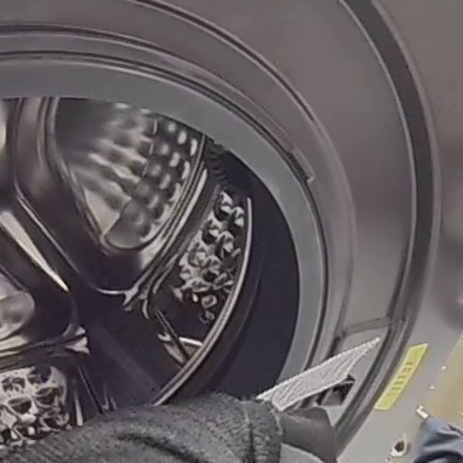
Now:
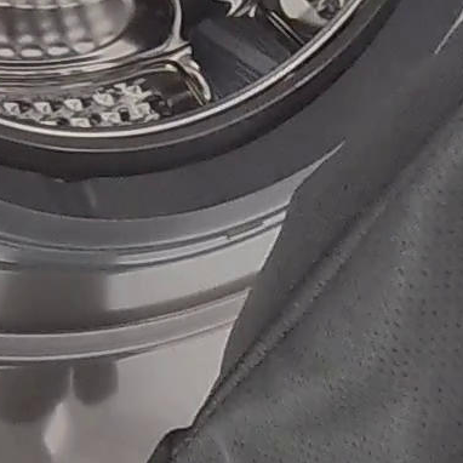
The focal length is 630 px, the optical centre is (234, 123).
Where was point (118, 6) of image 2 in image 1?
[18, 306]
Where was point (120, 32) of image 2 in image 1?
[22, 325]
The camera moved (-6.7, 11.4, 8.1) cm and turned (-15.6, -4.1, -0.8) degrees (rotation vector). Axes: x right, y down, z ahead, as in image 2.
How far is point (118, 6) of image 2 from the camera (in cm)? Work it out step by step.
In image 1: (18, 306)
Lens distortion: too large to triangulate
Estimated depth ≈ 54.1 cm
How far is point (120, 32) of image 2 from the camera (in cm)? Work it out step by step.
In image 1: (22, 325)
Lens distortion: too large to triangulate
Estimated depth ≈ 55.4 cm
